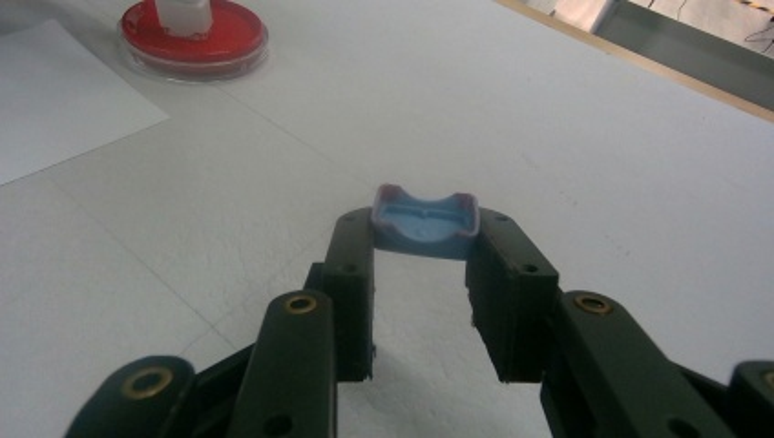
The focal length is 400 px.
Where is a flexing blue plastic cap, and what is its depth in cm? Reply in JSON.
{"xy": [422, 227], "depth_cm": 8.4}
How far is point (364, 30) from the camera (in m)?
0.296
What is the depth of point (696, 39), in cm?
125.8
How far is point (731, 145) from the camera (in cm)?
28.4
